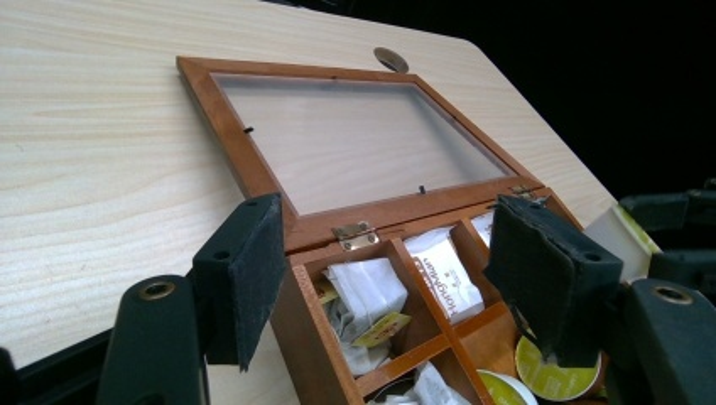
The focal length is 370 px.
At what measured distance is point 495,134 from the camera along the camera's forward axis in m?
0.462

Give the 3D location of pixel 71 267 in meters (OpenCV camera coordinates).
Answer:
(-0.138, 0.031, 0.175)

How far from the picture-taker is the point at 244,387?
0.582 ft

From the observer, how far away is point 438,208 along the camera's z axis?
0.244 meters

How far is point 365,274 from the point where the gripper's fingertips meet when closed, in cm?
8.7

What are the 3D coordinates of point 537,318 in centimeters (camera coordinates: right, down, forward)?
(4.0, 2.6, 8.2)

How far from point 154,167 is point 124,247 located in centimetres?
5.7

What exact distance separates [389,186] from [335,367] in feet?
0.603

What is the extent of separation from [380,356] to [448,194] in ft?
0.397

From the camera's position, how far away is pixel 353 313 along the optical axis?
0.565 ft

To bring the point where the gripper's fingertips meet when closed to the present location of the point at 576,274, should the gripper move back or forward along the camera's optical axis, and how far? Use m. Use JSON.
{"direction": "back", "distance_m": 0.043}

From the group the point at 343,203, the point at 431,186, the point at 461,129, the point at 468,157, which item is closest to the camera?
the point at 343,203

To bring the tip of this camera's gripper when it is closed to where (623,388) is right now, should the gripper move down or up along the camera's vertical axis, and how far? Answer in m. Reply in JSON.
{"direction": "down", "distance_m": 0.025}

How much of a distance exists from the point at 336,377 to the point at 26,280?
5.76 inches

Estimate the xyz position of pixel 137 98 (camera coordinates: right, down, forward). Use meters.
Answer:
(-0.152, -0.072, 0.251)

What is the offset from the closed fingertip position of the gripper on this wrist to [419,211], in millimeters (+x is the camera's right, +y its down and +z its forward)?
(30, -2, 121)

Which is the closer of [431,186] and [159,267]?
[159,267]

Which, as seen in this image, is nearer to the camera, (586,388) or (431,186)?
(586,388)

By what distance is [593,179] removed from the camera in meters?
0.515

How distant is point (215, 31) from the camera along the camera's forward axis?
1.097 ft

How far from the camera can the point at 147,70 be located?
10.66 inches

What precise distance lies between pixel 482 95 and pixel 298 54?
0.901ft

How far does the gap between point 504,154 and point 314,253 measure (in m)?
0.242

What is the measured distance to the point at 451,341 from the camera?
0.183 m

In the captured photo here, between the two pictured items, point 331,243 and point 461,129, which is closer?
point 331,243

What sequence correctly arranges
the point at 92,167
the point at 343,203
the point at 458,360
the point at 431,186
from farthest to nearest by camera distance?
the point at 431,186
the point at 343,203
the point at 92,167
the point at 458,360

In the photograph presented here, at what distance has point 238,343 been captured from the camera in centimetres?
7.2
